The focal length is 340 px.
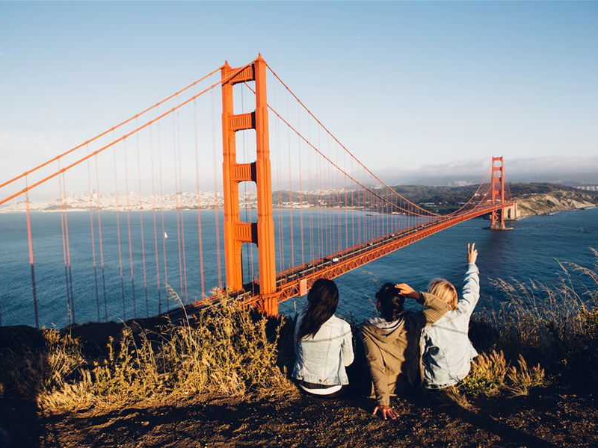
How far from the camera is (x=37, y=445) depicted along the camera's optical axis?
248 centimetres

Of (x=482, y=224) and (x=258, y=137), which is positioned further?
(x=482, y=224)

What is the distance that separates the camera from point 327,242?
5224 cm

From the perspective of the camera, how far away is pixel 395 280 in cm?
2969

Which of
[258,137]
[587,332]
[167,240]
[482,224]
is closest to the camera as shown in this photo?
[587,332]

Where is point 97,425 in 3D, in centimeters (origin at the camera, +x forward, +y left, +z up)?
(271, 160, -161)

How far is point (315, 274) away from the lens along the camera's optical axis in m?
16.5

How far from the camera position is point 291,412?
2837 millimetres

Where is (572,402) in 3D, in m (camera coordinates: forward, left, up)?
(2.86, -2.28, -1.49)

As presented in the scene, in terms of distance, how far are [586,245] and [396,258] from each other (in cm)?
2407

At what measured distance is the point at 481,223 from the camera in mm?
80060

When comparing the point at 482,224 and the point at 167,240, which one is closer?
the point at 167,240

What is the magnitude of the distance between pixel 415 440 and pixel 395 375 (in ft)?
1.54

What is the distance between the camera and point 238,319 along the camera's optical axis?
4219 millimetres

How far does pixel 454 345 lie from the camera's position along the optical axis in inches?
112

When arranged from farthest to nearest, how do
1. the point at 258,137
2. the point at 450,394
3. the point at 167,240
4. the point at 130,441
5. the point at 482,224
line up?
1. the point at 482,224
2. the point at 167,240
3. the point at 258,137
4. the point at 450,394
5. the point at 130,441

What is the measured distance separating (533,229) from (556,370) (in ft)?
235

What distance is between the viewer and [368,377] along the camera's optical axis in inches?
121

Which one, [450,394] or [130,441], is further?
[450,394]

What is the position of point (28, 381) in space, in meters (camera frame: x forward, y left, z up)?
(3.41, 2.72, -1.59)

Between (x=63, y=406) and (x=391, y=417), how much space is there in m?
2.83

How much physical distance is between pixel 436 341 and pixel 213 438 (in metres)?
1.87

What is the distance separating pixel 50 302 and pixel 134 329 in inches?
1038
